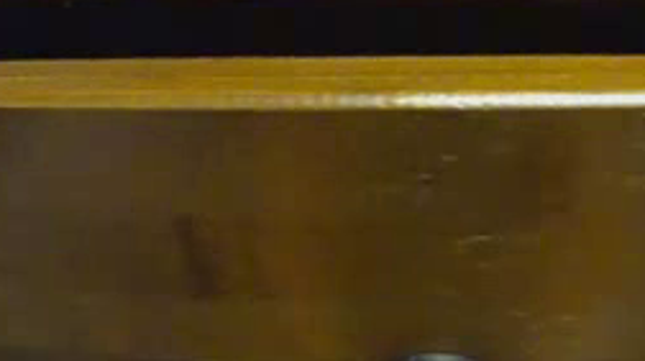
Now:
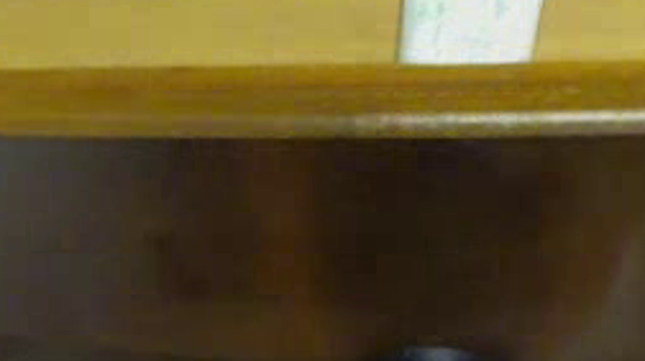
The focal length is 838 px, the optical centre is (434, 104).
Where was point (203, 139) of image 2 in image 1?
moved
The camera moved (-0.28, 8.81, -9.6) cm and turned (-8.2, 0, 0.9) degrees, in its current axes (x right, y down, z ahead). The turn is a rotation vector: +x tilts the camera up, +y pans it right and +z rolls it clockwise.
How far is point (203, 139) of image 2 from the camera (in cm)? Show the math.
In image 1: it moved, so can't triangulate
Estimated depth ≈ 10.7 cm
